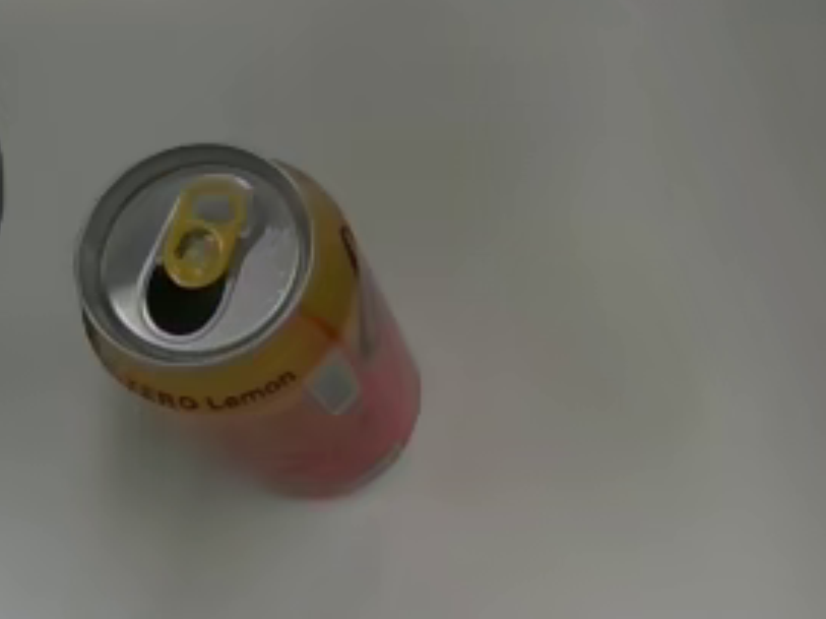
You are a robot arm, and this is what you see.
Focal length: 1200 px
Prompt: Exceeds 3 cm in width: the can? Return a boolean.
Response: true

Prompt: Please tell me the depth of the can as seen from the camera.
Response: 26.5 cm

